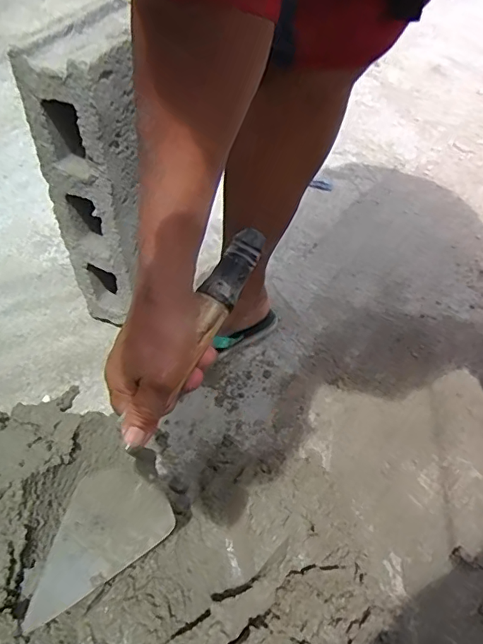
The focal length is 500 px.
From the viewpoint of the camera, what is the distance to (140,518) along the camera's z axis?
0.40 metres

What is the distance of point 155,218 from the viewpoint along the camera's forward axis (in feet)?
1.18

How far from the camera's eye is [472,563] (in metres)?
0.57

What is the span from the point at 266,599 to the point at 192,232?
1.266 feet

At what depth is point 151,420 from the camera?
378 mm

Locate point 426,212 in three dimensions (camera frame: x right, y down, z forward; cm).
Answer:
(38.0, -22.2, 105.3)

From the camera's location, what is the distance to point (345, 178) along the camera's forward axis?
3.631ft

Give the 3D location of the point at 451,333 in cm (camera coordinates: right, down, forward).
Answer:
(34.1, 2.1, 82.0)

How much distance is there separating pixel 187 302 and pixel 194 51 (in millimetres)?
165

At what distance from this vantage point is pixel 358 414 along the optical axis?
0.71 meters

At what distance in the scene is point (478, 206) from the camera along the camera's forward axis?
1.08m

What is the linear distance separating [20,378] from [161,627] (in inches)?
16.67

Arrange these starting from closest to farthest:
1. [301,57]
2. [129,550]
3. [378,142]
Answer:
[129,550] → [301,57] → [378,142]

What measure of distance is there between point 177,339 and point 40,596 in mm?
234

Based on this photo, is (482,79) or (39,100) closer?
(39,100)

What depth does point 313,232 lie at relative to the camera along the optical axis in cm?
98.5

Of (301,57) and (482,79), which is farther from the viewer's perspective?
(482,79)

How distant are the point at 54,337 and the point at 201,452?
317mm

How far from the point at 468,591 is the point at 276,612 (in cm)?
23.2

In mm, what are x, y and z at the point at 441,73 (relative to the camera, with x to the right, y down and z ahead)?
(585, -724, 1540)

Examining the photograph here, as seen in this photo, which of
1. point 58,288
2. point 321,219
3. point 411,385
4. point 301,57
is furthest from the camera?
point 321,219

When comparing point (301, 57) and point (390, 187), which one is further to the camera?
point (390, 187)

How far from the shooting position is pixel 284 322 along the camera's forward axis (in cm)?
82.4
